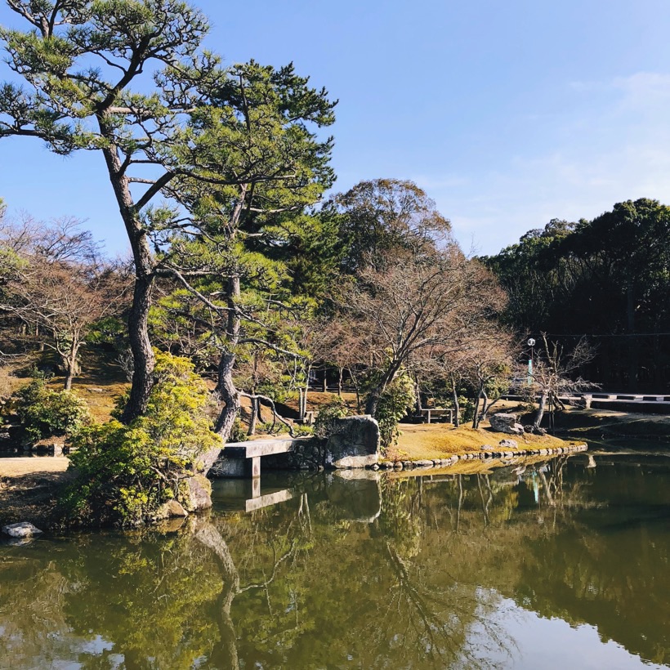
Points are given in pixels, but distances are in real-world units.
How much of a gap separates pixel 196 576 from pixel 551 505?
6835 mm

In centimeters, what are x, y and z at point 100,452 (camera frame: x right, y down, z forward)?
(-329, 164, 821)

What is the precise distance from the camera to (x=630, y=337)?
2789 centimetres

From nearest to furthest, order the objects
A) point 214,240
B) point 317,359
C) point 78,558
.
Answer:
point 78,558 < point 214,240 < point 317,359

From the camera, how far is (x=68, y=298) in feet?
57.6

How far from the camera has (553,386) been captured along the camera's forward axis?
2027cm

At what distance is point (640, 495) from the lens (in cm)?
1142

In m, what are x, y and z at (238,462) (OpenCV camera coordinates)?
(-2.10, 2.77, 12.72)

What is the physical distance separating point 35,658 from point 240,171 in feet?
20.4

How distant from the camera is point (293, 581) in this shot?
655 centimetres

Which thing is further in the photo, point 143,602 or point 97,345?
point 97,345

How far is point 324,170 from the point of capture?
20.9 m

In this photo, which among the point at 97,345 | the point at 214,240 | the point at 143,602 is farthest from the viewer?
the point at 97,345

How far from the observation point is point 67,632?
5.12 meters

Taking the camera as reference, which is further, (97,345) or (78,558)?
(97,345)

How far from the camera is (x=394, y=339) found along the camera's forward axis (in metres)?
16.3

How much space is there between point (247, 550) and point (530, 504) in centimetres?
567

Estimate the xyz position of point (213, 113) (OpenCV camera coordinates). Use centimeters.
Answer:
(-167, -304, 807)

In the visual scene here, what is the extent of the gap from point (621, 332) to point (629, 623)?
90.0ft

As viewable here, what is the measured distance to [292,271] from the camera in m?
21.5

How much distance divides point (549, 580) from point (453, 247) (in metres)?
23.5

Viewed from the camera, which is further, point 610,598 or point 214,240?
point 214,240

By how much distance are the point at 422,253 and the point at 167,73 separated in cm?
2169
